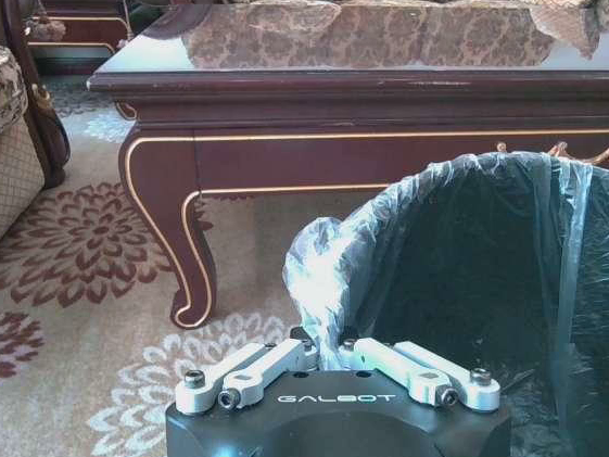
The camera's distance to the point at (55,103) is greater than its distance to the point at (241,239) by 0.89 m.
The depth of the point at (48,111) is 1.27 m.
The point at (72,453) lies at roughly 0.65 m from the camera.
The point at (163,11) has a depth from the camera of 1.63 m.
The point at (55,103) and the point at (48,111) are 0.91 m apart.
